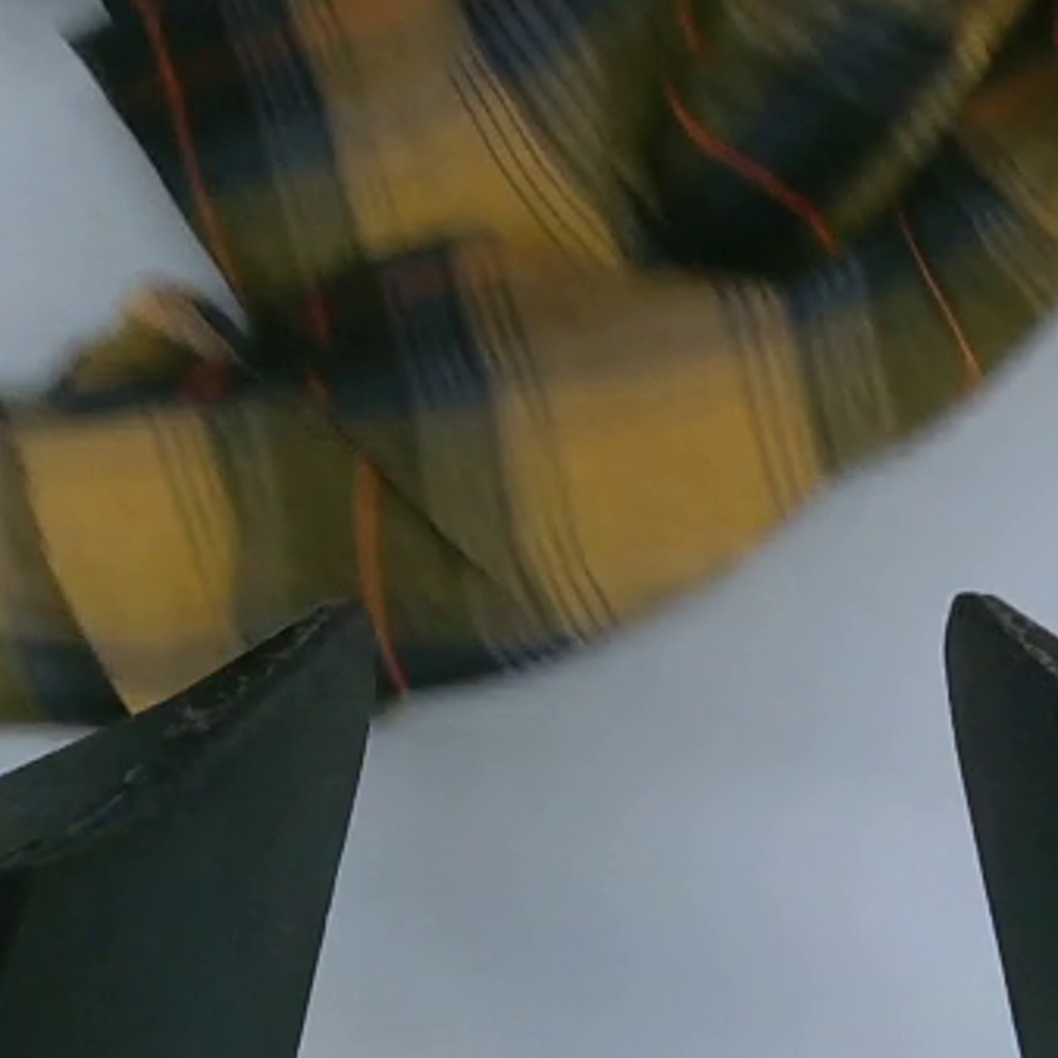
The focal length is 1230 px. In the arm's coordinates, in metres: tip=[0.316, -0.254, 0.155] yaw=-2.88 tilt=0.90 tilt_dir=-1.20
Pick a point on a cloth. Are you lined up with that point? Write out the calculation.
Cloth: pixel (636, 107)
Spot straight below the gripper: (759, 561)
Offset right in the image ≈ -0.021 m
Offset up in the image ≈ 0.093 m
Image right, in the arm's axes = (cos(yaw), sin(yaw)) = (cos(-2.88), sin(-2.88)) = (-0.966, -0.259)
Image up, in the arm's axes = (-sin(yaw), cos(yaw)) = (0.259, -0.966)
Move = offset right × image right + offset up × image up = -0.021 × (-0.966, -0.259) + 0.093 × (0.259, -0.966) = (0.044, -0.084) m
New position = tip + move = (0.316, -0.254) + (0.044, -0.084) = (0.360, -0.338) m
Distance to move = √(0.044² + (-0.084)²) = 0.095 m
Lined up (within 0.02 m)? 0.095 ≥ 0.02, so no
